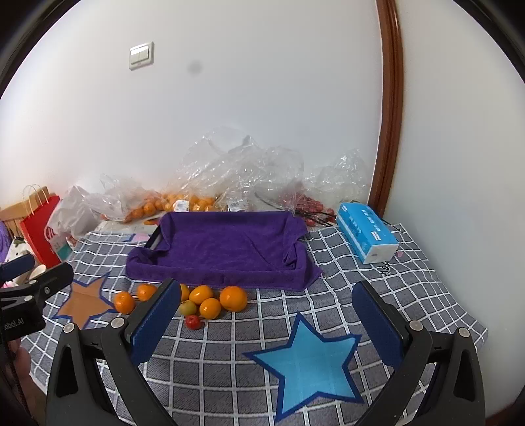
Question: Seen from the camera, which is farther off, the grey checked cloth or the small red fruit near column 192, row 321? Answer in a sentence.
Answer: Comparing the small red fruit near column 192, row 321 and the grey checked cloth, the more distant object is the small red fruit.

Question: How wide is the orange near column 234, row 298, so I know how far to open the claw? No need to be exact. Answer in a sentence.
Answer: The width across the orange near column 234, row 298 works out to 43 millimeters.

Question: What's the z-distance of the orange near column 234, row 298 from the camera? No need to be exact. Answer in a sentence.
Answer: In this image, the depth of the orange near column 234, row 298 is roughly 289 millimeters.

